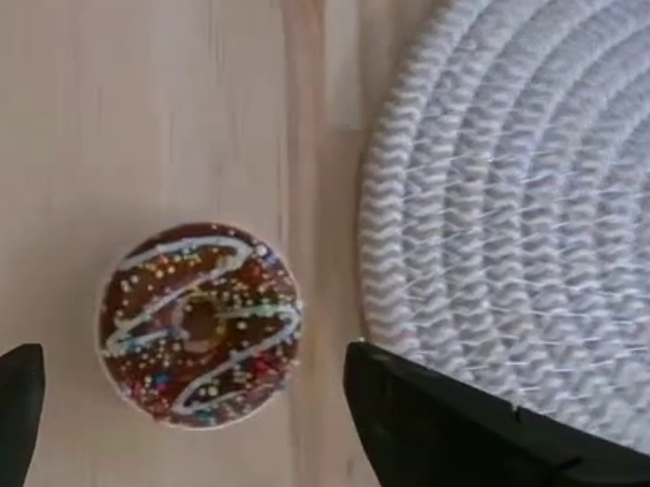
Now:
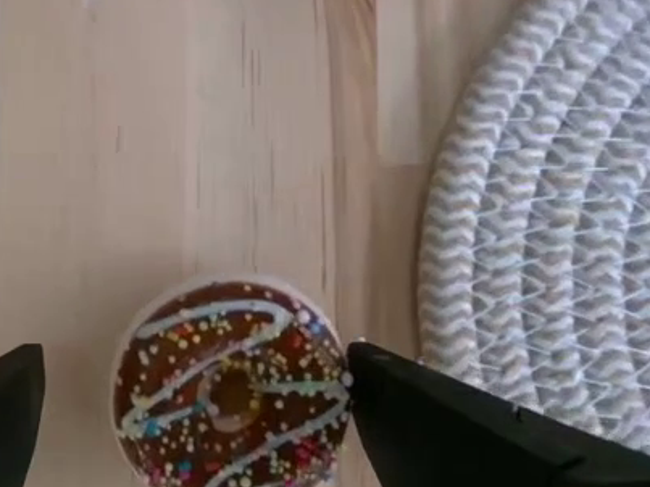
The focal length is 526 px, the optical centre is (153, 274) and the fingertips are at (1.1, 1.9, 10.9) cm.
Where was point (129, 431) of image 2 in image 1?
[113, 349]
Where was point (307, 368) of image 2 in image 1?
[264, 294]
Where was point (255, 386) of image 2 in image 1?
[220, 314]
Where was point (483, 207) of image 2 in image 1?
[411, 164]
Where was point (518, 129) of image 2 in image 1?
[440, 99]
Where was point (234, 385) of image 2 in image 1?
[202, 315]
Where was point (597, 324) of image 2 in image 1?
[501, 261]
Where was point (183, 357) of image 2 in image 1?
[159, 285]
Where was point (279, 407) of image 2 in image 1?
[242, 327]
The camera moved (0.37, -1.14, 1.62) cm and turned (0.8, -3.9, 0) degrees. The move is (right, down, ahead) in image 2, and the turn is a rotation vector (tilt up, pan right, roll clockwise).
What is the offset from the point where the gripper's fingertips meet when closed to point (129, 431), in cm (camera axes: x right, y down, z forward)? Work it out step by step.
In image 1: (113, 349)
Lens distortion: small
Corrected for the turn = (113, 349) rotated by (-0.8, 3.9, 0) degrees = (149, 356)
Disparity in y = 356 - 431 = -75 px
Pixels from centre = 356 - 274 = 82 px
Depth = (focal length × move down - pixels from centre × move ahead) / disparity = (526 × (-1.14) - 82 × 1.62) / (-75) = (-599.64 - 132.84) / (-75) = -732.48 / (-75) = 9.8 cm
Right of the camera = (x - centre x) × depth / focal length = (129 - 153) × 9.8 / 526 = -0.4 cm
Down from the camera = (y - centre y) × depth / focal length = (431 - 274) × 9.8 / 526 = 2.9 cm
From the fingertips = (right, down, depth) - fingertips = (-0.4, 2.9, 9.8) - (1.1, 1.9, 10.9) = (-1.5, 1.0, -1.1) cm
Is that point where the fingertips would close? yes
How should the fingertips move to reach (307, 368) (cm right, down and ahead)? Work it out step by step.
In image 1: (264, 294)
Lens distortion: small
Corrected for the turn = (264, 294) rotated by (-0.8, 3.9, 0) degrees = (302, 302)
Disparity in y = 302 - 368 = -66 px
Pixels from centre = 302 - 274 = 28 px
Depth = (focal length × move down - pixels from centre × move ahead) / disparity = (526 × (-1.14) - 28 × 1.62) / (-66) = (-599.64 - 45.36) / (-66) = -645 / (-66) = 9.8 cm
Right of the camera = (x - centre x) × depth / focal length = (307 - 153) × 9.8 / 526 = 2.9 cm
Down from the camera = (y - centre y) × depth / focal length = (368 - 274) × 9.8 / 526 = 1.8 cm
From the fingertips = (right, down, depth) - fingertips = (2.9, 1.8, 9.8) - (1.1, 1.9, 10.9) = (1.8, -0.1, -1.1) cm
Is that point where the fingertips would close? yes
